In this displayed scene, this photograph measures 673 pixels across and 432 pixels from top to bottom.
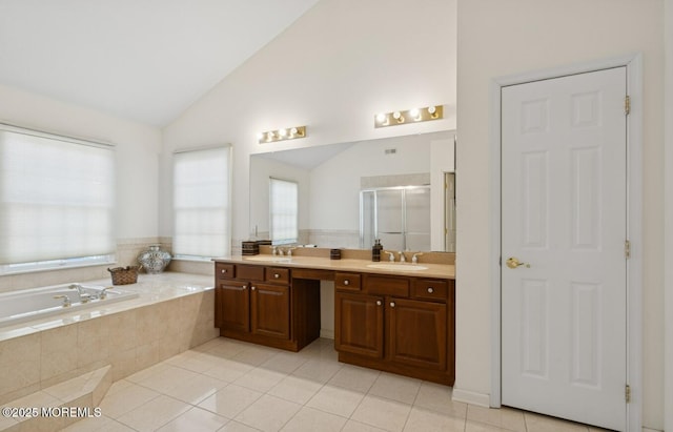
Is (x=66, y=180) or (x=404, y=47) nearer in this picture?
(x=404, y=47)

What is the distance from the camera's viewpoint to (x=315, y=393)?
7.65ft

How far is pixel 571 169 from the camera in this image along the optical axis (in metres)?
1.99

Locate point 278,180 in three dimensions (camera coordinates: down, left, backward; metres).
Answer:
(-0.42, 0.68, -3.72)

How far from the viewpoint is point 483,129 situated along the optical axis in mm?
2186

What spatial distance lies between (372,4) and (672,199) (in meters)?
2.85

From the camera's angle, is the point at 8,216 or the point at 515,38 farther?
the point at 8,216

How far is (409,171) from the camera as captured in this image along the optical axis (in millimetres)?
2990

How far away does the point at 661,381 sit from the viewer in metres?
1.79

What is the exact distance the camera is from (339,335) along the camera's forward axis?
2750mm

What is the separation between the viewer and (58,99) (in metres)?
3.51

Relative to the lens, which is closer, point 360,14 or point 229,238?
point 360,14

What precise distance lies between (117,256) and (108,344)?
1.95 m

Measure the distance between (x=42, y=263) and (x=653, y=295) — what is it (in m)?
5.20

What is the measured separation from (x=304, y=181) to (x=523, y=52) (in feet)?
7.38

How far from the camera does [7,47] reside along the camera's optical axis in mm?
2797

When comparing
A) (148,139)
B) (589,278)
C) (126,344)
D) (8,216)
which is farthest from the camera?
(148,139)

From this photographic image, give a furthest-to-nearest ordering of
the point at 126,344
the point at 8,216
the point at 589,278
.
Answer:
the point at 8,216, the point at 126,344, the point at 589,278

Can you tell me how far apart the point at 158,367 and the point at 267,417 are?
1.32 meters

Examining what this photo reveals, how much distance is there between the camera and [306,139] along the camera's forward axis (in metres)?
3.55

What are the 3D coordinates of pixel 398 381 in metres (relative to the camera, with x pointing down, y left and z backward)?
(1.30, -0.48, -2.49)

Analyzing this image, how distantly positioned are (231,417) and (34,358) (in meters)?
1.35

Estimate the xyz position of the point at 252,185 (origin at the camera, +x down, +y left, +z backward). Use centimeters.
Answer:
(-37, 102, -389)
